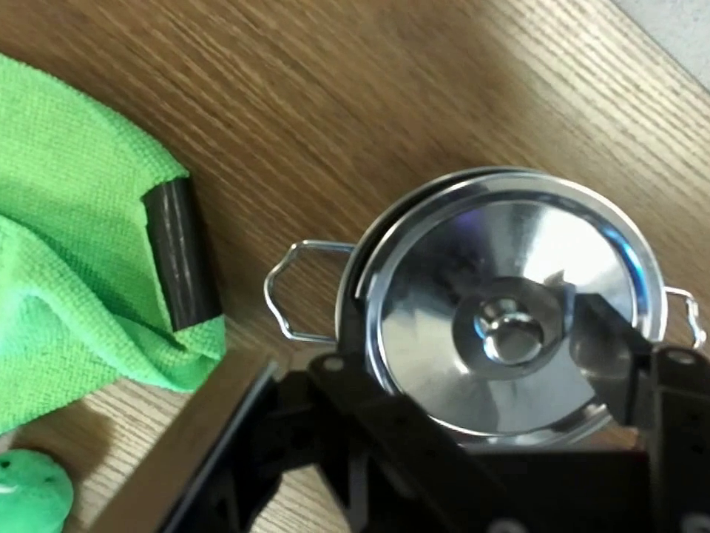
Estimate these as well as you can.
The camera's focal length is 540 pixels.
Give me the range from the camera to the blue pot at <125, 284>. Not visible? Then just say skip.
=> skip
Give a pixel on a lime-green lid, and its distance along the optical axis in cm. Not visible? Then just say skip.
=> skip
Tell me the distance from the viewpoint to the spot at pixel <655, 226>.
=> 20.0 centimeters
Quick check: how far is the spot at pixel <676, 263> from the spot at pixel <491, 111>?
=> 9.4 centimeters
